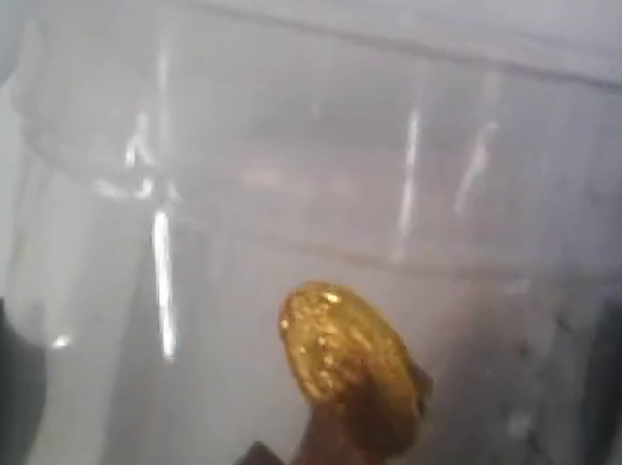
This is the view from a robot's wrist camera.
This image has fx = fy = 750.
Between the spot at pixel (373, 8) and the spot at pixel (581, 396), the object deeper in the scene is the spot at pixel (373, 8).
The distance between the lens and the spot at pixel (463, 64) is 15 centimeters.
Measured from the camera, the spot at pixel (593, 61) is 13 centimeters away.
